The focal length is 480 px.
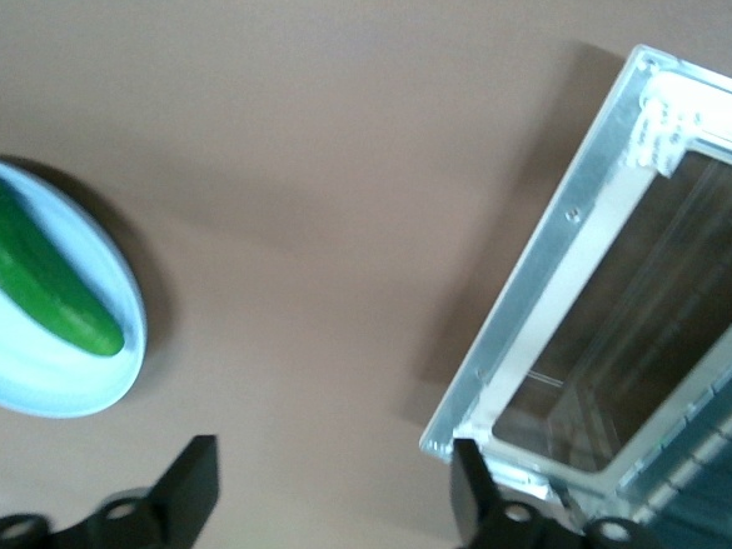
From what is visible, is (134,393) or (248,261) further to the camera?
(134,393)

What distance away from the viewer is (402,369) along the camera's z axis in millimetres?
372

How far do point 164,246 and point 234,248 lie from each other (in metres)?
0.054

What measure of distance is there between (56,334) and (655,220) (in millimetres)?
417

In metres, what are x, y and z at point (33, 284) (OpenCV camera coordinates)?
(-0.231, 0.007, 0.335)

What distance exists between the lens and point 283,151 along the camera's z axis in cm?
30.7

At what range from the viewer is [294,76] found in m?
0.285

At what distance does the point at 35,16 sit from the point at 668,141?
367mm

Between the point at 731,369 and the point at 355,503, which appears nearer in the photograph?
the point at 731,369

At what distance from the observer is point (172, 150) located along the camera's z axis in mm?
317

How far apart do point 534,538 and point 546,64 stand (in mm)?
249

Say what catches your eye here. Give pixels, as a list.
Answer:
- wire rack (720, 478)

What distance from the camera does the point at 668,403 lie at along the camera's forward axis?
1.096 ft

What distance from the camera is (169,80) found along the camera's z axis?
297 millimetres

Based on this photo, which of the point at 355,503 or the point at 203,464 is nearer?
the point at 203,464

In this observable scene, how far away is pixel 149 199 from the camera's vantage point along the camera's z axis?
0.335 m

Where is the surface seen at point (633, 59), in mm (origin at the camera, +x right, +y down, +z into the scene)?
(130, -105, 232)

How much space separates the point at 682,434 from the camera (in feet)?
1.060
